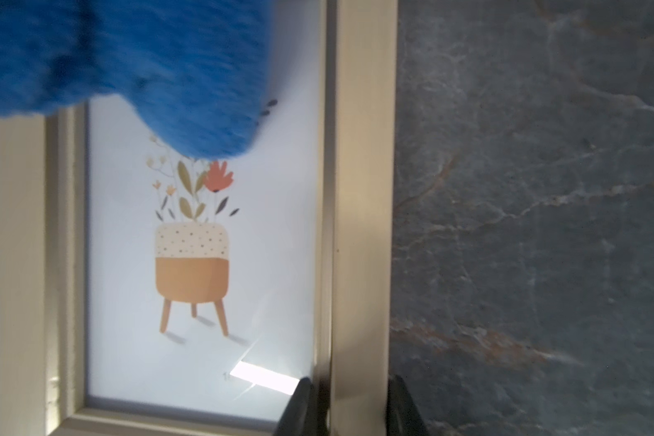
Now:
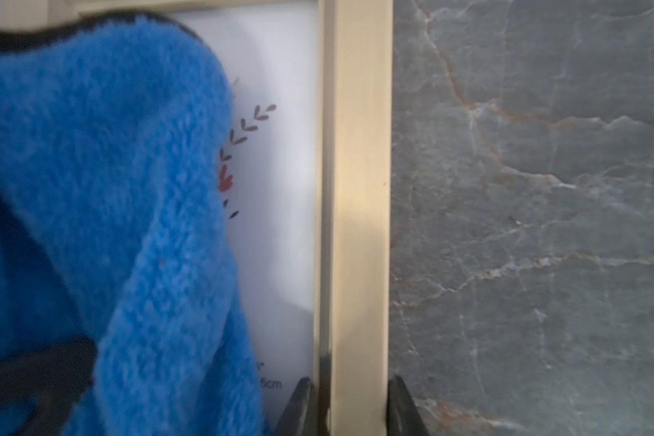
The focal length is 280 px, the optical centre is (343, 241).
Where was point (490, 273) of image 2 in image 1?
[557, 200]
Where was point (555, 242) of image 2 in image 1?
[632, 169]
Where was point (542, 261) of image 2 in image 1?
[616, 189]
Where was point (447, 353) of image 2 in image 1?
[502, 281]
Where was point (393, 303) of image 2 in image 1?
[448, 227]
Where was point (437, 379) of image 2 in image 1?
[489, 307]
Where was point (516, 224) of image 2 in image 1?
[591, 147]
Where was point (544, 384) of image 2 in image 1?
[605, 318]
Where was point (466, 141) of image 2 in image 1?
[542, 56]
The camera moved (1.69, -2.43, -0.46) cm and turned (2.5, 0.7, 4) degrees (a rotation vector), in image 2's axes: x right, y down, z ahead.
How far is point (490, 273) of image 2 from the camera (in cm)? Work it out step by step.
Match in image 1: (557, 200)
Lens distortion: small
Without the rotation = (557, 200) rotated by (-2.5, -0.7, -4) degrees = (547, 198)
Disparity in y = 198 − 273 = -75 px
Pixels from centre = 198 − 241 = -43 px
Depth = (focal length × move down − pixels from centre × move ahead) ÷ disparity = (280 × (-2.43) − (-43) × (-0.46)) ÷ (-75) = (-680.4 − 19.78) ÷ (-75) = -700.18 ÷ (-75) = 9.3 cm
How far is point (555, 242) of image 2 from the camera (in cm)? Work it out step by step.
Match in image 1: (632, 169)
Lens distortion: small
Without the rotation = (632, 169) rotated by (-2.5, -0.7, -4) degrees = (617, 163)
Disparity in y = 163 − 242 = -79 px
Pixels from centre = 163 − 241 = -78 px
Depth = (focal length × move down − pixels from centre × move ahead) ÷ disparity = (280 × (-2.43) − (-78) × (-0.46)) ÷ (-79) = (-680.4 − 35.88) ÷ (-79) = -716.28 ÷ (-79) = 9.1 cm
